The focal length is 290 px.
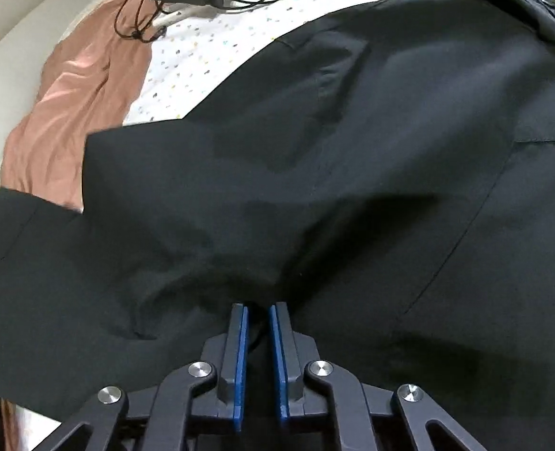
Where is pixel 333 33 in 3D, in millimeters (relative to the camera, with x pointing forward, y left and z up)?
(159, -38, 123)

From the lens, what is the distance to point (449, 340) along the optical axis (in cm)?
9.1

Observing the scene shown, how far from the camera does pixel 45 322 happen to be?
142 mm

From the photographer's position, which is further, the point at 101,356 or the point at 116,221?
the point at 116,221

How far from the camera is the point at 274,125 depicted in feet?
0.51

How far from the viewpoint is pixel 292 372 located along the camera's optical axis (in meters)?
0.07

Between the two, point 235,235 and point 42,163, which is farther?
point 42,163

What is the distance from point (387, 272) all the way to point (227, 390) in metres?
0.08

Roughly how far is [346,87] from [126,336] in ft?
0.60

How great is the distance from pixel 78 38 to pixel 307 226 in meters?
0.65

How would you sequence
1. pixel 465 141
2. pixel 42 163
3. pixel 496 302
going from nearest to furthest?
pixel 496 302, pixel 465 141, pixel 42 163

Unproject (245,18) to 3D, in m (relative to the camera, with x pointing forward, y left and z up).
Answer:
(0.290, 0.033, 0.249)

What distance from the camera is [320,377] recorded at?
0.242 ft

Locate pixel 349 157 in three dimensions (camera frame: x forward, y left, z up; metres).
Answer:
(0.131, -0.033, 0.032)

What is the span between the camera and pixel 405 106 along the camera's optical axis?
12.7 centimetres

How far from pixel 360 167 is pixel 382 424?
101mm

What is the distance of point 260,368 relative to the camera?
0.367ft

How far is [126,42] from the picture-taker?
1.132 ft

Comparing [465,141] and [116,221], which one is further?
[116,221]

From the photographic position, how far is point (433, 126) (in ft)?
0.38

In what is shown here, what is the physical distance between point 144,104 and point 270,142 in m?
0.25

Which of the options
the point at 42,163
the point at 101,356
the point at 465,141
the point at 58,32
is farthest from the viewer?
the point at 58,32

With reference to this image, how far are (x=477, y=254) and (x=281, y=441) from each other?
0.352 ft
